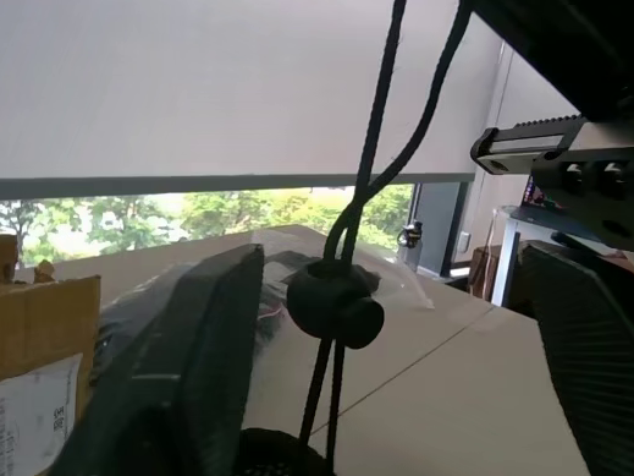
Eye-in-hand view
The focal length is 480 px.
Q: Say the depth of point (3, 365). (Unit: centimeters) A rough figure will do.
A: About 23 cm from the camera.
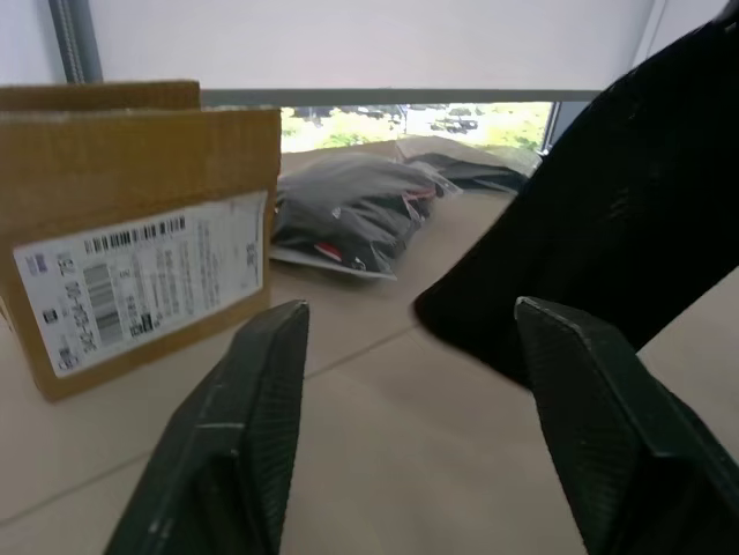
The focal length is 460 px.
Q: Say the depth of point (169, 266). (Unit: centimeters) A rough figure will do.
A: About 23 cm from the camera.
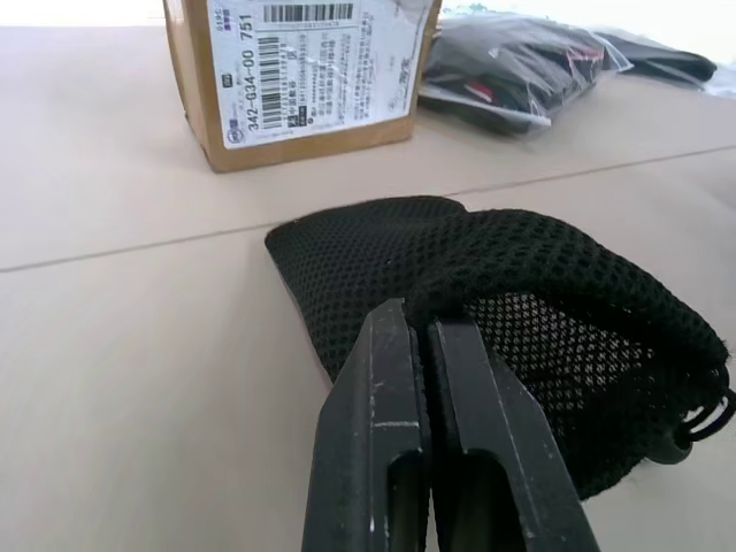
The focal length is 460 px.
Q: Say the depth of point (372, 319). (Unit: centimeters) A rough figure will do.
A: About 8 cm from the camera.
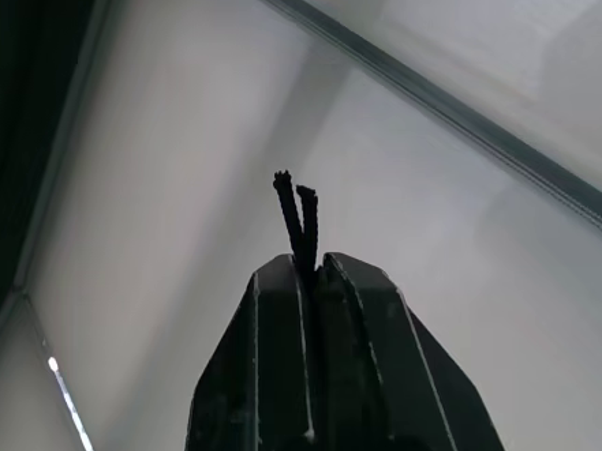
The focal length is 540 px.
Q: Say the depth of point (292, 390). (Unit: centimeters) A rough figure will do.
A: About 7 cm from the camera.
